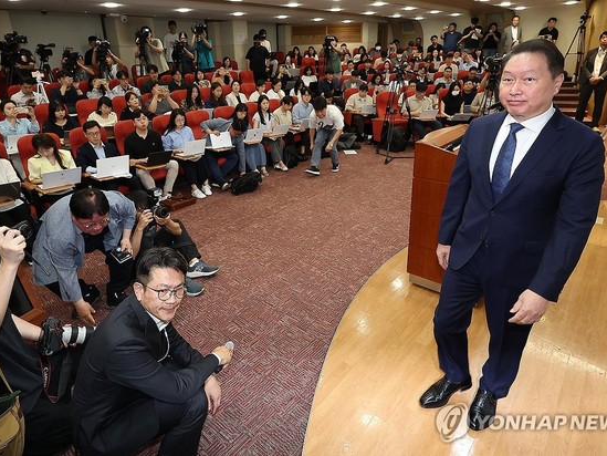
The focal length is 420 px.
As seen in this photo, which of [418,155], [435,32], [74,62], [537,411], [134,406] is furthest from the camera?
[435,32]

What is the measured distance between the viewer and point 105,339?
1448 millimetres

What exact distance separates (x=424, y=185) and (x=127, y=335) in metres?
2.03

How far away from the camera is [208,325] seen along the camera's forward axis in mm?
2732

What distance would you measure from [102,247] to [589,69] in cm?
813

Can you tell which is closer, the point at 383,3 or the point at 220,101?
the point at 220,101

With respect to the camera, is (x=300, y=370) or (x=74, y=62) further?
(x=74, y=62)

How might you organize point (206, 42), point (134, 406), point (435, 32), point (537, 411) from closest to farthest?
1. point (134, 406)
2. point (537, 411)
3. point (206, 42)
4. point (435, 32)

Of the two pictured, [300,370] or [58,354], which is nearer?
[58,354]

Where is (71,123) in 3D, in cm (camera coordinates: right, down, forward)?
(-287, -129, 530)

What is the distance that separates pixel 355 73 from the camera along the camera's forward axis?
383 inches

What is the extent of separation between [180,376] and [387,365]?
3.94 ft

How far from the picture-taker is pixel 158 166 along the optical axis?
14.6 ft

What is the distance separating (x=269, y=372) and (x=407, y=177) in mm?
3979

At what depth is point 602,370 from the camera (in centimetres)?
226

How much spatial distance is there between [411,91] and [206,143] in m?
4.59

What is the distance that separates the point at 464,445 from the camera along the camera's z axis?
1863 millimetres

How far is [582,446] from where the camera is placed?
184 cm

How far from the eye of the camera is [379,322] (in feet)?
8.91

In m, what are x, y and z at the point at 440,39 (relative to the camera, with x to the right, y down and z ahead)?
(5.27, -7.24, 16.18)

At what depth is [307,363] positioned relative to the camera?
240 cm

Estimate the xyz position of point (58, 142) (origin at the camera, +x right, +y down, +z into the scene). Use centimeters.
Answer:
(-238, -83, 415)

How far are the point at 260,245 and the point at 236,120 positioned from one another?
2229mm
